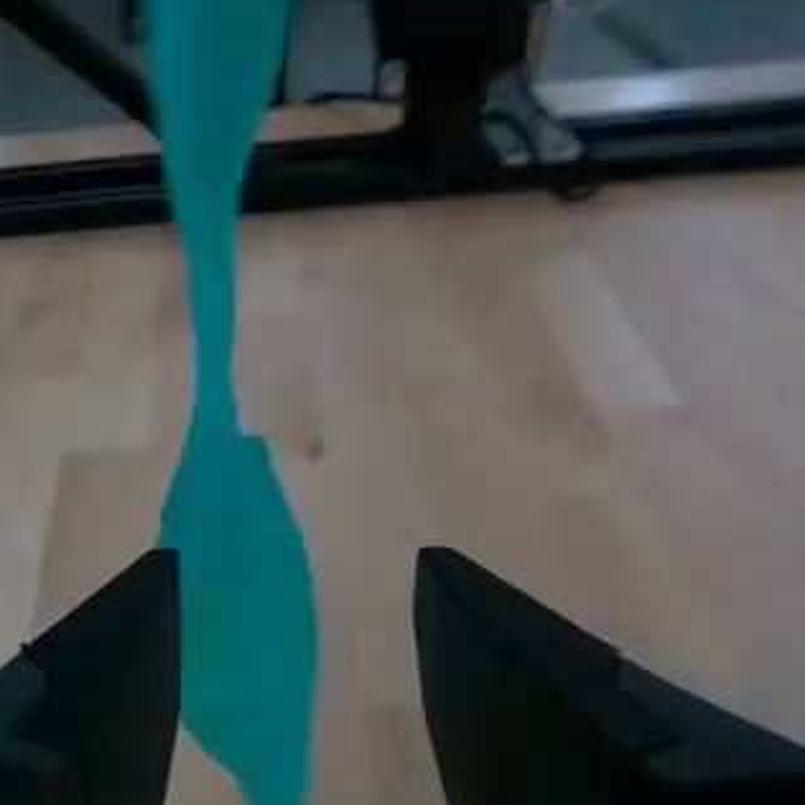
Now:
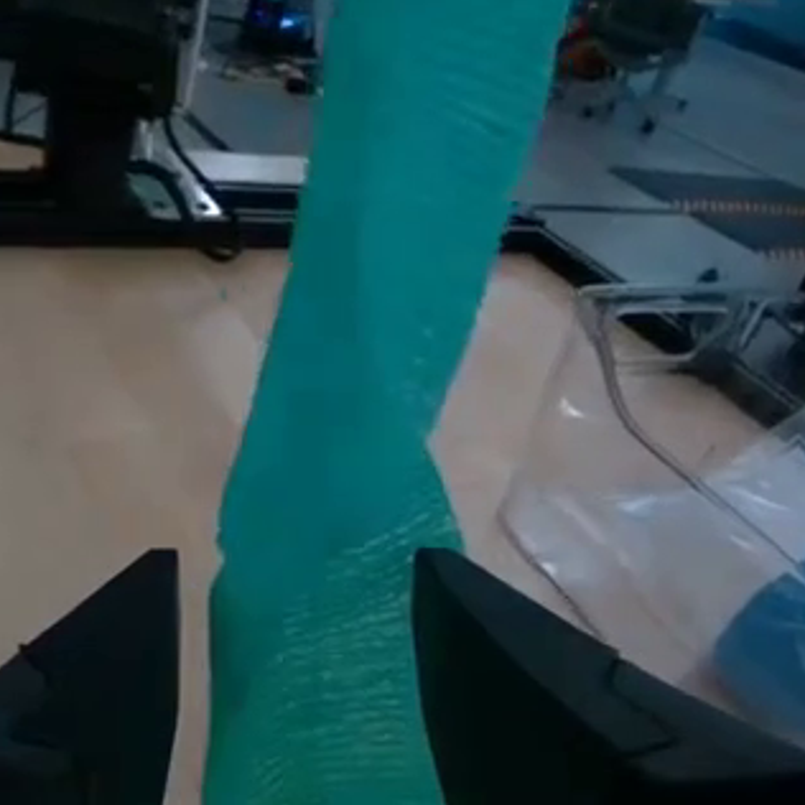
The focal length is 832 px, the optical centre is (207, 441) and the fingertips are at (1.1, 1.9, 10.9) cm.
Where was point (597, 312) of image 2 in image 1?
out of view
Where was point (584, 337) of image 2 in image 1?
out of view
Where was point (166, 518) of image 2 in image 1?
[493, 447]
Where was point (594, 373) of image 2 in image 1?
out of view
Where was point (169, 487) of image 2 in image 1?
[499, 418]
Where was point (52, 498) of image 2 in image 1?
[389, 424]
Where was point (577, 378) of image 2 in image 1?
out of view
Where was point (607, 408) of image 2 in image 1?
out of view
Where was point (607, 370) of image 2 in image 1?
out of view
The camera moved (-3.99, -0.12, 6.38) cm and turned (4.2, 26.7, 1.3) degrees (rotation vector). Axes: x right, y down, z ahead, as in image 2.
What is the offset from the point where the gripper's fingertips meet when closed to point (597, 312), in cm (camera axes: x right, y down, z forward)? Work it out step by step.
Match in image 1: out of view, so can't triangulate
Depth by eye ≈ 32.1 cm
Right of the camera = (x − centre x) × depth ÷ focal length = (597 − 207) × 32.1 ÷ 832 = 15.0 cm
Down from the camera = (y − centre y) × depth ÷ focal length = (312 − 441) × 32.1 ÷ 832 = -5.0 cm
Offset = (right, down, depth) − fingertips = (15.0, -5.0, 32.1) − (1.1, 1.9, 10.9) = (13.9, -6.9, 21.2) cm
Is that point where the fingertips would close? no
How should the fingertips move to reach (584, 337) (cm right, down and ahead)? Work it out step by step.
Match in image 1: out of view, so can't triangulate
Depth by eye ≈ 32.0 cm
Right of the camera = (x − centre x) × depth ÷ focal length = (584 − 207) × 32.0 ÷ 832 = 14.5 cm
Down from the camera = (y − centre y) × depth ÷ focal length = (337 − 441) × 32.0 ÷ 832 = -4.0 cm
Offset = (right, down, depth) − fingertips = (14.5, -4.0, 32.0) − (1.1, 1.9, 10.9) = (13.4, -5.9, 21.1) cm
Is that point where the fingertips would close? no
